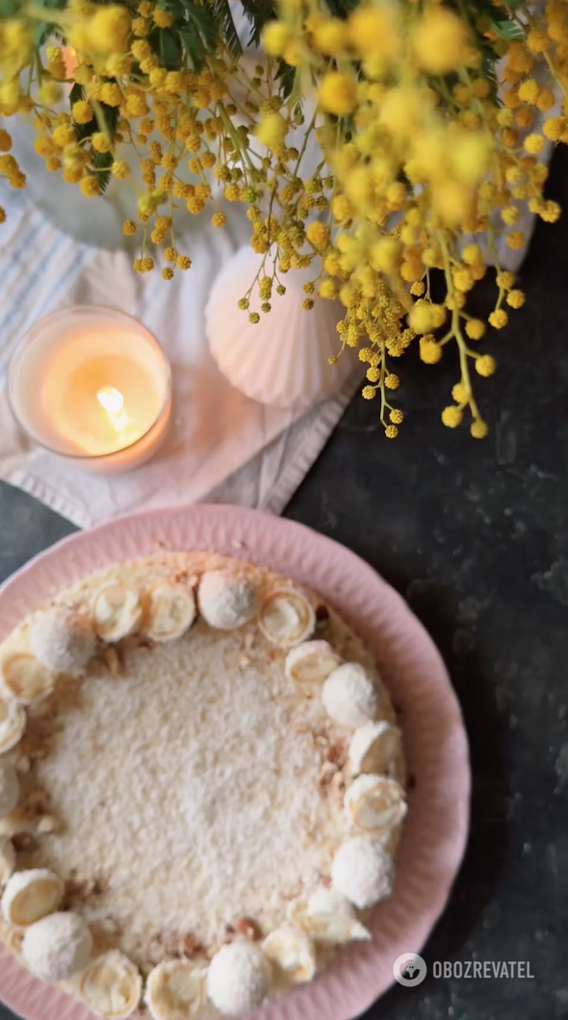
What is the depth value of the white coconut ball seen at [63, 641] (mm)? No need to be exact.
527 mm.
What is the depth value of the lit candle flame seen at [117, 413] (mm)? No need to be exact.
580 mm.
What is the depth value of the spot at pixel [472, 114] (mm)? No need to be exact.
376 mm.
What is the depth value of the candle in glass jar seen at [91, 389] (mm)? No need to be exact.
588 mm.
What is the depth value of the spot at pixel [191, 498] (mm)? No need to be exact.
595 mm.
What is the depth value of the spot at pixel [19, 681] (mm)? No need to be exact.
535 mm.
